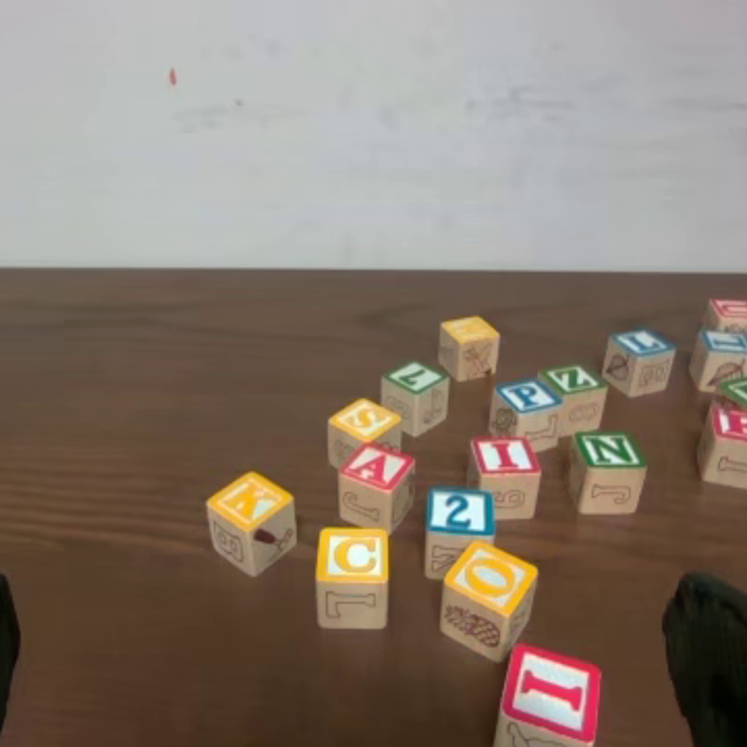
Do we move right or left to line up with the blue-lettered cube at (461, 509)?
right

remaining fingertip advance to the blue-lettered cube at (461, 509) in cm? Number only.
17.5

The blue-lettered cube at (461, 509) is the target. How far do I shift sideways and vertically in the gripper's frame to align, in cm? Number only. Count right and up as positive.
[5.7, -11.6]

